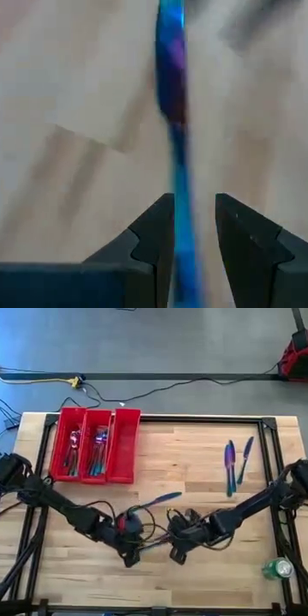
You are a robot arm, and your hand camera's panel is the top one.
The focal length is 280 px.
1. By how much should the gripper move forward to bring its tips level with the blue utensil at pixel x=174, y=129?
Roughly 4in.
